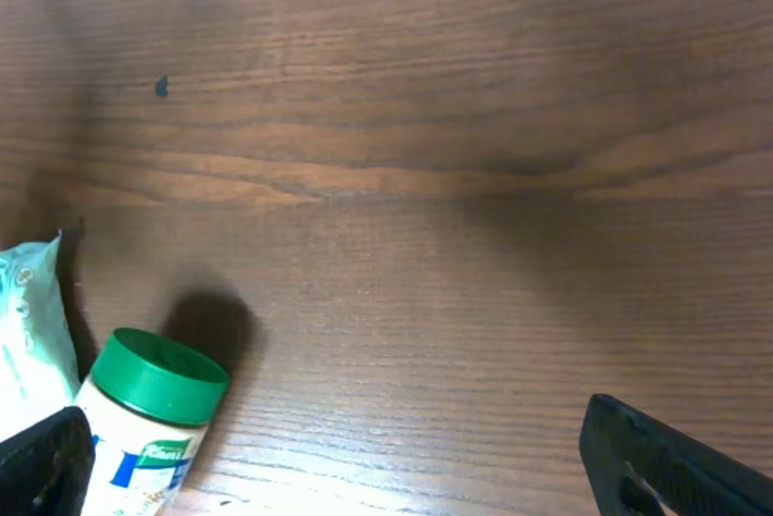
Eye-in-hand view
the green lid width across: 0.06 m.
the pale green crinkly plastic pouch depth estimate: 0.28 m.
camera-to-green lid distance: 0.23 m.
